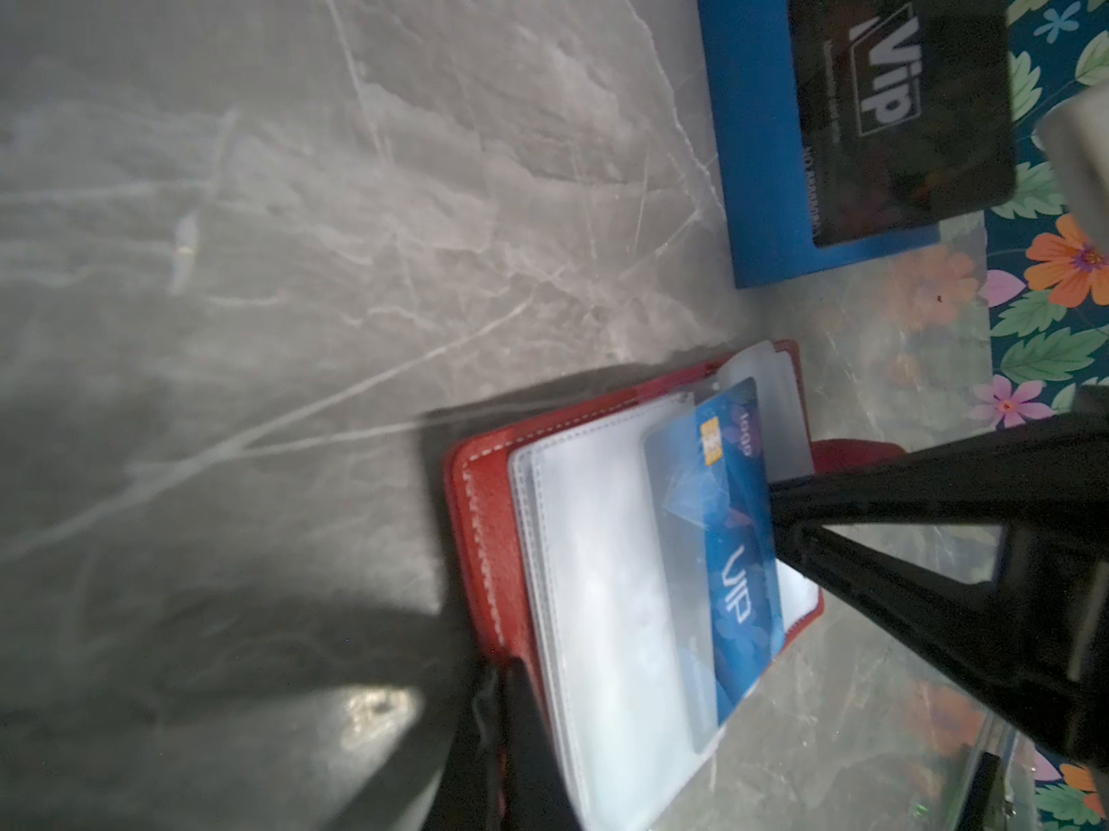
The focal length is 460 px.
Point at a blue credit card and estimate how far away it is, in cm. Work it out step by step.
Location: (703, 454)
Edges: (698, 405), (736, 704)
Apparent size = √((736 - 698)² + (704 - 405)²) = 301 px
Physical size ≈ 8.1 cm
Depth = focal length × physical size / apparent size = 460 × 8.1 / 301 = 12.4 cm
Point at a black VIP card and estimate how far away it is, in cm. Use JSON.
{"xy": [901, 70], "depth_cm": 13.6}
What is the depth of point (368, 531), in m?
0.080
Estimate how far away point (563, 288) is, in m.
0.107
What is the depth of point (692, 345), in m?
0.138
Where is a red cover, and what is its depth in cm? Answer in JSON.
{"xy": [476, 477], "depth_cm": 8.6}
